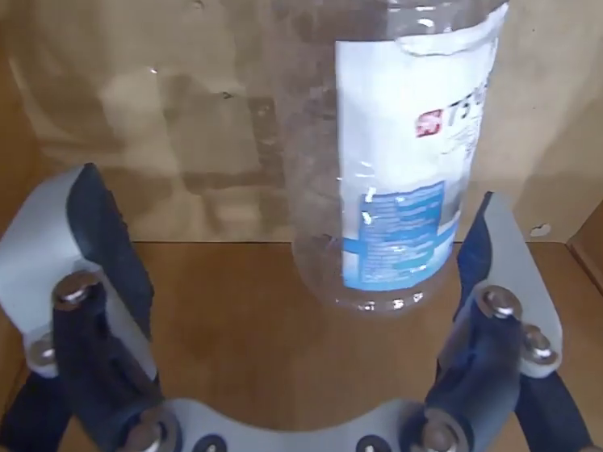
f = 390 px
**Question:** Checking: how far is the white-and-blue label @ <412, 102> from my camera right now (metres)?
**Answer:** roughly 0.093 m

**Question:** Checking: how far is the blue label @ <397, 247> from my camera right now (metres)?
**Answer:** roughly 0.122 m

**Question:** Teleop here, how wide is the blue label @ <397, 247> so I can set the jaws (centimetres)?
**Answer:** roughly 3.9 cm

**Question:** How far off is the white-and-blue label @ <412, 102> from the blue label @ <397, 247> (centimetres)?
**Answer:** roughly 4.9 cm

